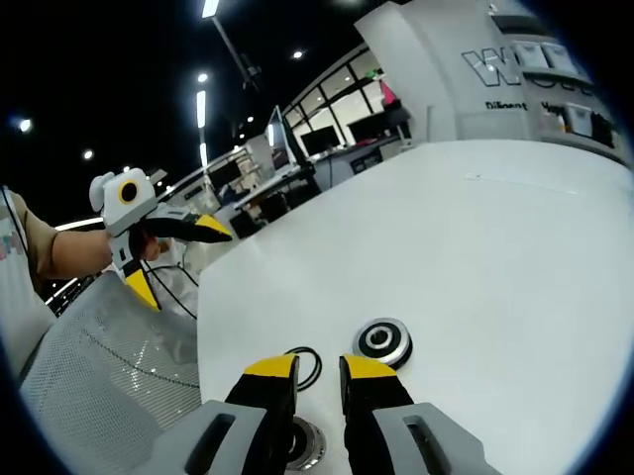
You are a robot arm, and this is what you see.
Prompt: Tell me the distance from the viewpoint to the spot at <353, 184>. Answer in centimeters. No need to be exact.
Response: Around 65cm.

Prompt: Between the spot at <146, 299> and the spot at <334, 142>, which is at greater depth?
Response: Farther: the spot at <334, 142>

Prompt: Farther one, the spot at <485, 293> or the spot at <447, 155>?
Response: The spot at <447, 155> lies farther out.

Prompt: The spot at <393, 420>: less than 8cm from camera? Return a boolean.
Response: True

Prompt: Is the spot at <250, 382> out past 18cm from the camera? Return a boolean.
Response: False

Prompt: Distance, the spot at <353, 184> to the spot at <250, 382>, in centimeters? No need to be exact.
Response: It comes to 66cm.

